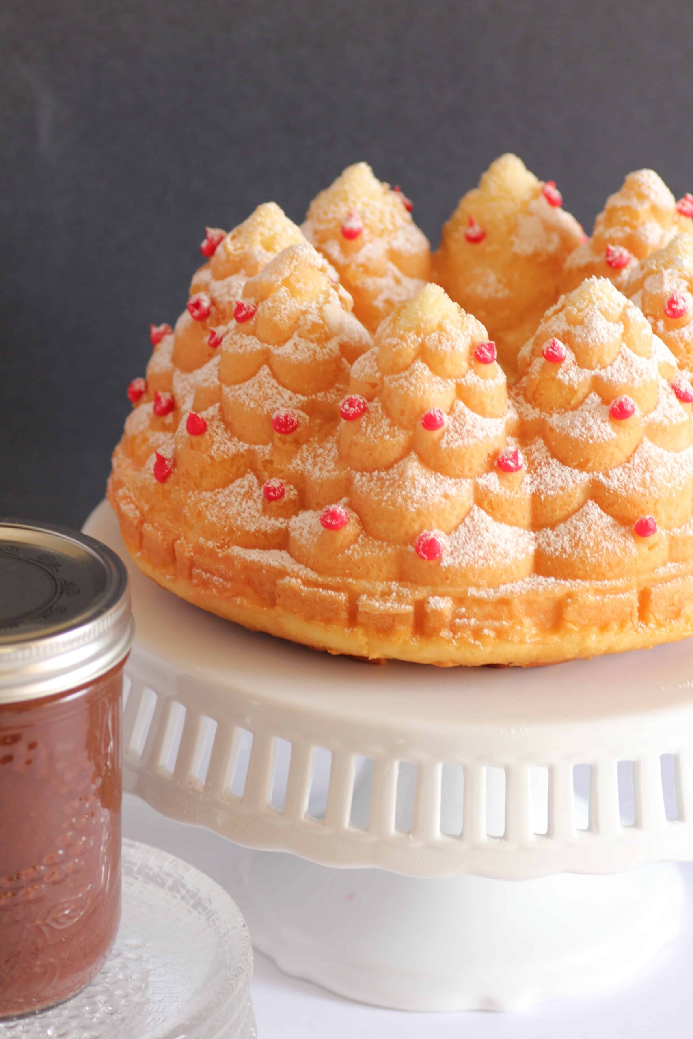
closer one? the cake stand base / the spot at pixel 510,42 the cake stand base
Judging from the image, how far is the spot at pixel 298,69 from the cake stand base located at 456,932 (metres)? 0.436 m
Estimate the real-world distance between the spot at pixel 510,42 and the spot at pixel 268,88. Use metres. 0.121 m
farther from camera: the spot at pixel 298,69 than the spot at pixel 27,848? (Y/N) Y
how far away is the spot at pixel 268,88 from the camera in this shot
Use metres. 0.878 m
